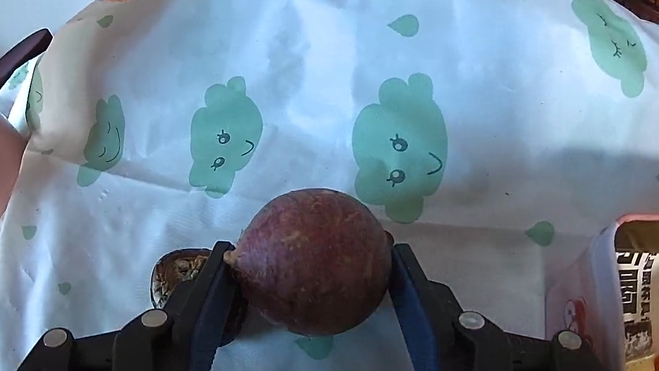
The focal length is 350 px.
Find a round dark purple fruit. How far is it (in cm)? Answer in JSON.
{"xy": [315, 262], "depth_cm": 9.2}
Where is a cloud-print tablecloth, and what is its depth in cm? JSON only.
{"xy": [306, 87], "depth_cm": 17.0}
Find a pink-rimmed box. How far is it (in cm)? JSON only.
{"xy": [586, 282], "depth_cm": 7.7}
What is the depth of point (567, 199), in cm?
12.7
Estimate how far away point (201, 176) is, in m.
0.18
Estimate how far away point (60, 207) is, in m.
0.18
